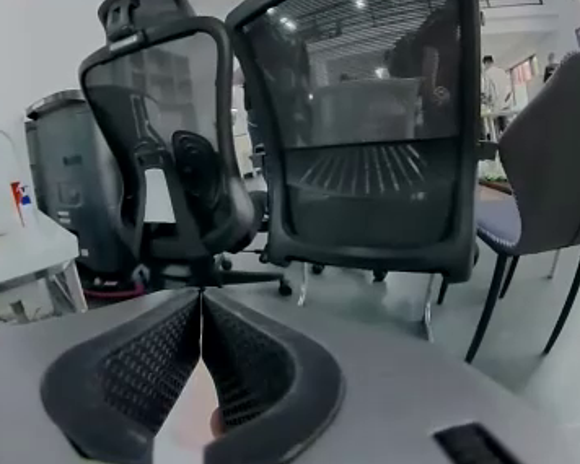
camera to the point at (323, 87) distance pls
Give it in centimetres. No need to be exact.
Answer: 44 cm.
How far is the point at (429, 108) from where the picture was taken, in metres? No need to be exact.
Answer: 0.43 m.
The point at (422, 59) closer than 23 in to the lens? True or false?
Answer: True.
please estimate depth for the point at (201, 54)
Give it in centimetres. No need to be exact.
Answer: 46 cm.
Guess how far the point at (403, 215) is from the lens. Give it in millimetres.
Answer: 529 mm.
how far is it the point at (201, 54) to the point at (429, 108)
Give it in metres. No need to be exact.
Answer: 0.51 m.
